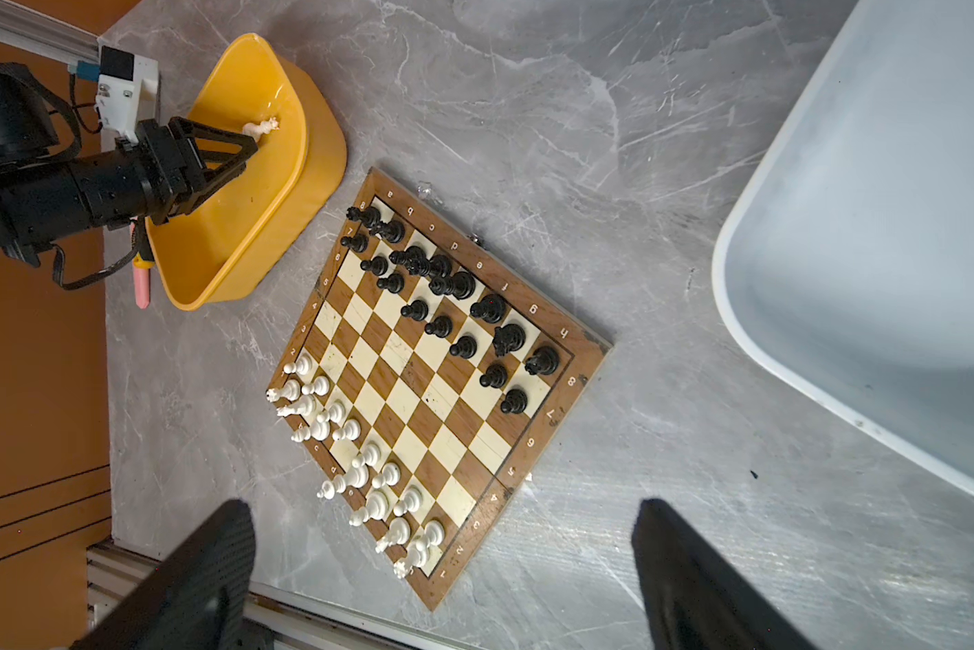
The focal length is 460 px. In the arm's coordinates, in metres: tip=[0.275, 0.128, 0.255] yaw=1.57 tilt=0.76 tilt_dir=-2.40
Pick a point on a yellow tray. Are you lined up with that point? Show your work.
Yellow tray: at (256, 259)
Going straight down, the gripper lands at: (640, 364)
Gap right in the image ≈ -0.335 m
Gap up in the image ≈ 0.075 m
Image right, in the arm's axes = (cos(yaw), sin(yaw)) = (cos(1.57), sin(1.57)) = (0.001, 1.000)
Image up, in the arm's axes = (-sin(yaw), cos(yaw)) = (-1.000, 0.001)
Move = gap right * image right + gap up * image up = -0.335 * (0.001, 1.000) + 0.075 * (-1.000, 0.001) = (-0.075, -0.335) m
New position = tip + move = (0.275, 0.128) + (-0.075, -0.335) = (0.200, -0.207) m
Length of the move = sqrt((-0.075)^2 + (-0.335)^2) = 0.343 m
Lined up (within 0.02 m)? 0.343 >= 0.02, so no
